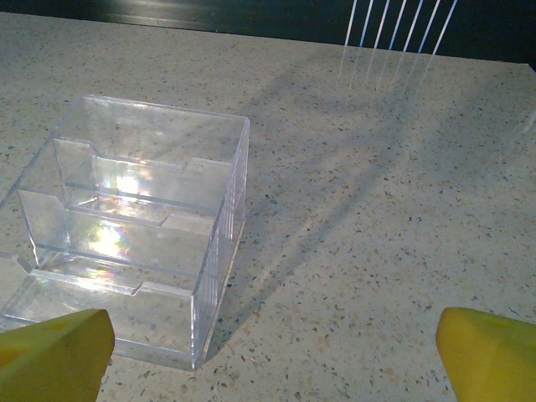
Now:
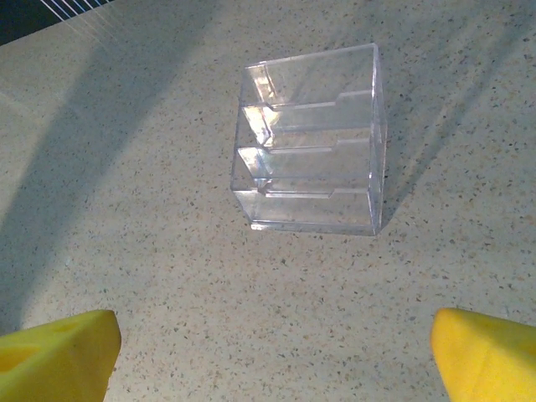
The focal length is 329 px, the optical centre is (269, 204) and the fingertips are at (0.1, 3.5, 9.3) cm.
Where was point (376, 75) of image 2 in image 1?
[240, 151]
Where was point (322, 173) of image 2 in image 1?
[147, 262]
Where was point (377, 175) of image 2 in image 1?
[215, 279]
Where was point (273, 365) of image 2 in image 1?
out of view
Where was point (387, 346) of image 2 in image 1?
out of view
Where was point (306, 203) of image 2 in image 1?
[108, 300]
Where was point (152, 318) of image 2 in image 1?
out of view
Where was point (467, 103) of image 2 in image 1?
[332, 221]
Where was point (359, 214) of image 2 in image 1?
[179, 333]
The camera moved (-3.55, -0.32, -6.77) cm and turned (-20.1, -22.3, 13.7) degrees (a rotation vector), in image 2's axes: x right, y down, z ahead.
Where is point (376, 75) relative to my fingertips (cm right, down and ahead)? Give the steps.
Match in image 1: (240, 151)
Lens distortion: small
Corrected for the turn = (240, 151) rotated by (20.1, 22.3, -13.7) degrees = (346, 8)
Parallax in y = 8 - 75 = -67 px
Pixels from centre = 8 - 204 = -196 px
Depth = (focal length × move down - pixels from centre × move ahead) / parallax = (329 × (-0.32) - (-196) × (-6.77)) / (-67) = (-105.28 - 1326.92) / (-67) = -1432.2 / (-67) = 21.4 cm
Right of the camera = (x - centre x) × depth / focal length = (376 - 269) × 21.4 / 329 = 7.0 cm
Down from the camera = (y - centre y) × depth / focal length = (75 - 204) × 21.4 / 329 = -8.4 cm
Offset = (right, down, depth) - fingertips = (7.0, -8.4, 21.4) - (0.1, 3.5, 9.3) = (6.9, -11.9, 12.1) cm
Between the fingers? no
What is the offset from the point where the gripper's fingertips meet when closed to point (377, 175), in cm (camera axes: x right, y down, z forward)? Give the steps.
Match in image 1: (215, 279)
Lens distortion: small
Corrected for the turn = (215, 279) rotated by (20.1, 22.3, -13.7) degrees = (350, 157)
Parallax in x = 350 - 377 = -27 px
Pixels from centre = 350 - 269 = 81 px
Depth = (focal length × move right - pixels from centre × move ahead) / parallax = (329 × (-3.55) - 81 × (-6.77)) / (-27) = (-1167.95 - (-548.37)) / (-27) = -619.58 / (-27) = 22.9 cm
Right of the camera = (x - centre x) × depth / focal length = (377 - 269) × 22.9 / 329 = 7.5 cm
Down from the camera = (y - centre y) × depth / focal length = (175 - 204) × 22.9 / 329 = -2.0 cm
Offset = (right, down, depth) - fingertips = (7.5, -2.0, 22.9) - (0.1, 3.5, 9.3) = (7.4, -5.5, 13.6) cm
Between the fingers? no
